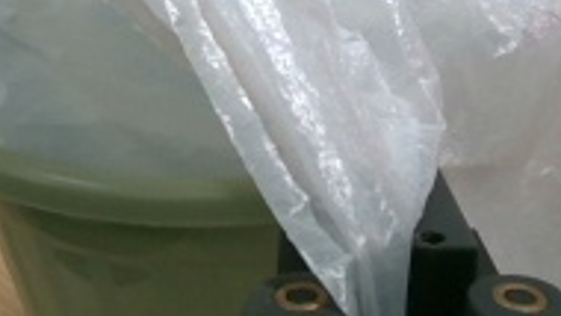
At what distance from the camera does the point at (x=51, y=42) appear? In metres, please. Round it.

0.16 meters.

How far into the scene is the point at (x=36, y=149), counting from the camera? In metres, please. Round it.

0.17 meters.

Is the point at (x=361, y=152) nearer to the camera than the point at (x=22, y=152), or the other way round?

The point at (x=361, y=152).

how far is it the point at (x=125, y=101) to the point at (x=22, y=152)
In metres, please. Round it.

0.04 meters.

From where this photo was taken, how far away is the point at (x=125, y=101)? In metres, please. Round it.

0.16 meters.

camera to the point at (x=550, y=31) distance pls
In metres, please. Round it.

0.15 meters.

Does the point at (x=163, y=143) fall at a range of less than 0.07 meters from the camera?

Nope.

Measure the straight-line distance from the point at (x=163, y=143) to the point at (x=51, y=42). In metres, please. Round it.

0.04 meters.

